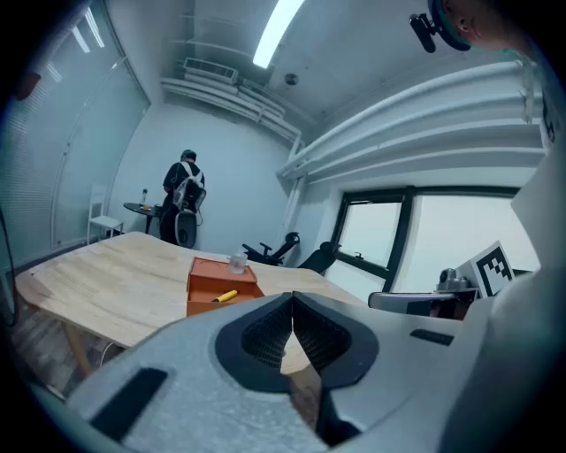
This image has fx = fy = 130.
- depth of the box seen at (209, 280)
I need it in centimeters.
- 38.9 cm
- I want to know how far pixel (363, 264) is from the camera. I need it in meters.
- 1.349 m
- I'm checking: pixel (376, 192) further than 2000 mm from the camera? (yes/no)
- no
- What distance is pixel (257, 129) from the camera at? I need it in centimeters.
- 222.2 cm
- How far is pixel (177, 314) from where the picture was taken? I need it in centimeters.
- 24.9 cm
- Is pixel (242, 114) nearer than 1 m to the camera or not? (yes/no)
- no
